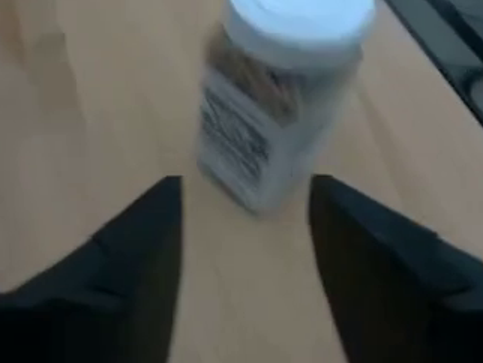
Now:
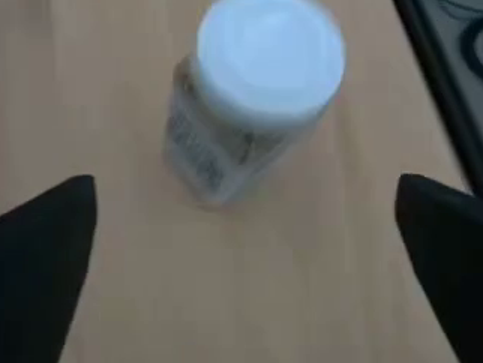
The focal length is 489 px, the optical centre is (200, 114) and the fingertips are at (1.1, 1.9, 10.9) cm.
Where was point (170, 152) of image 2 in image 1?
[204, 157]
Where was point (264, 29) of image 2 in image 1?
out of view
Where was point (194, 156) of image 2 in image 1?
[233, 138]
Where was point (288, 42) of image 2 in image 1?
out of view
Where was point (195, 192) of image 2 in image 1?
[237, 197]
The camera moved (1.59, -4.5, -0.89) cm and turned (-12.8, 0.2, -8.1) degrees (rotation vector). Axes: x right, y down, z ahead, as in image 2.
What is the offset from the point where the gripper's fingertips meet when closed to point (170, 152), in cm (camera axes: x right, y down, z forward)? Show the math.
Match in image 1: (204, 157)
Lens distortion: small
With the camera's turn undone = (204, 157) rotated by (12.8, -0.2, 8.1) degrees = (204, 48)
Shift in y = 48 − 152 = -104 px
Pixels from centre = 48 − 114 = -66 px
Depth = (focal length × move down − pixels from centre × move ahead) / shift = (489 × (-4.5) − (-66) × (-0.89)) / (-104) = (-2200.5 − 58.74) / (-104) = -2259.24 / (-104) = 21.7 cm
Right of the camera = (x − centre x) × depth / focal length = (170 − 200) × 21.7 / 489 = -1.3 cm
Down from the camera = (y − centre y) × depth / focal length = (152 − 114) × 21.7 / 489 = 1.7 cm
Offset = (right, down, depth) − fingertips = (-1.3, 1.7, 21.7) − (1.1, 1.9, 10.9) = (-2.4, -0.2, 10.8) cm
Would the fingertips close on that exact spot? no
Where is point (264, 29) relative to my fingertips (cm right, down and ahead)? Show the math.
Match in image 1: out of view, so can't triangulate
Depth by eye ≈ 14.5 cm
Right of the camera = (x − centre x) × depth / focal length = (264 − 200) × 14.5 / 489 = 1.9 cm
Down from the camera = (y − centre y) × depth / focal length = (29 − 114) × 14.5 / 489 = -2.5 cm
Offset = (right, down, depth) − fingertips = (1.9, -2.5, 14.5) − (1.1, 1.9, 10.9) = (0.8, -4.4, 3.6) cm
Would the fingertips close on that exact spot? no
